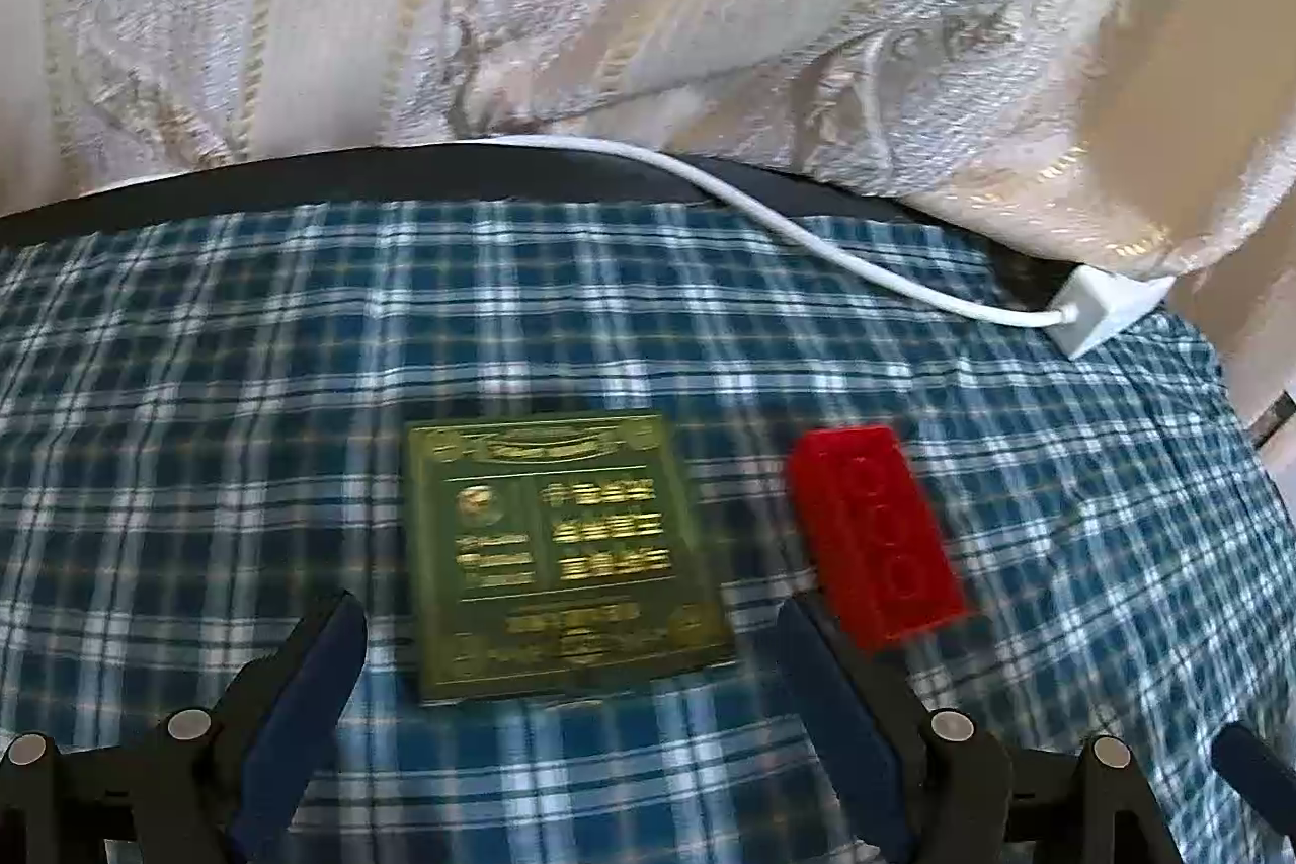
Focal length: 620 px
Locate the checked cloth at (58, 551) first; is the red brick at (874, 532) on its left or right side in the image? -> Right
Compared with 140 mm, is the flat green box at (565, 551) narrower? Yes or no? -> Yes
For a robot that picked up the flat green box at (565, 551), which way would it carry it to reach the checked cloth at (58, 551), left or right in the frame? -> Left
